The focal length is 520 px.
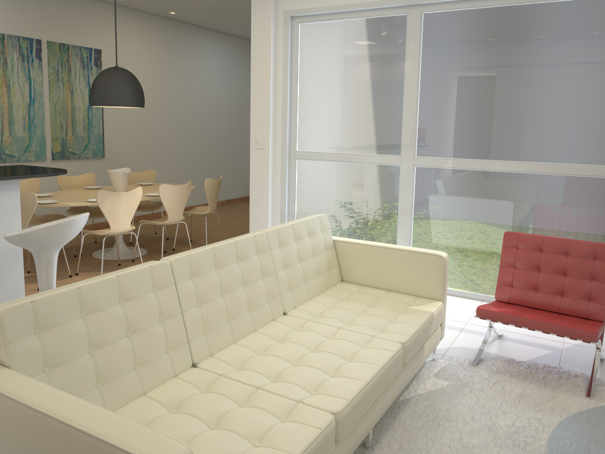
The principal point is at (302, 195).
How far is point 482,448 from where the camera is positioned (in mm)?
2536

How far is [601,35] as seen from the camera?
4085 millimetres

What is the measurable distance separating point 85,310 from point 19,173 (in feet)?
5.41

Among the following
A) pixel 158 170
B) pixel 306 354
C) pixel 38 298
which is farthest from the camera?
pixel 158 170

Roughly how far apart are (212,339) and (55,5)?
19.2 ft

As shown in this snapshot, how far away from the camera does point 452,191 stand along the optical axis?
4.79 m

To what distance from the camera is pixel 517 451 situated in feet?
8.26

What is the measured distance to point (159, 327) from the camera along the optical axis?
2.25 metres

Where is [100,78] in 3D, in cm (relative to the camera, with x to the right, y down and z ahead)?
(-222, -128, 573)

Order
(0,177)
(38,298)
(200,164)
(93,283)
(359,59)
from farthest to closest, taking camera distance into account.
(200,164) → (359,59) → (0,177) → (93,283) → (38,298)

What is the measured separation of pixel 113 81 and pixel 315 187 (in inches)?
97.9

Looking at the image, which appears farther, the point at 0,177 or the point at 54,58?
the point at 54,58

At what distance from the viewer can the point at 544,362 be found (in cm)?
351

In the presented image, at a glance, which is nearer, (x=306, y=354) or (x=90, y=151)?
(x=306, y=354)

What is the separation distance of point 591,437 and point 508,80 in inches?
126

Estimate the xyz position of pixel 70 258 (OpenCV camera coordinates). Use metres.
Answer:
(-2.63, 0.71, 5.92)

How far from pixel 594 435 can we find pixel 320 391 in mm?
1058

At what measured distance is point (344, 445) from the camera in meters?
2.12

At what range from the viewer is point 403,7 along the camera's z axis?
15.8ft

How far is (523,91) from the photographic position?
14.4 feet

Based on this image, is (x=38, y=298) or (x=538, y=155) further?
(x=538, y=155)

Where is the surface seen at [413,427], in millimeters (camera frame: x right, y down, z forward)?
(573, 1197, 2704)

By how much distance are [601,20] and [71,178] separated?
5758 millimetres
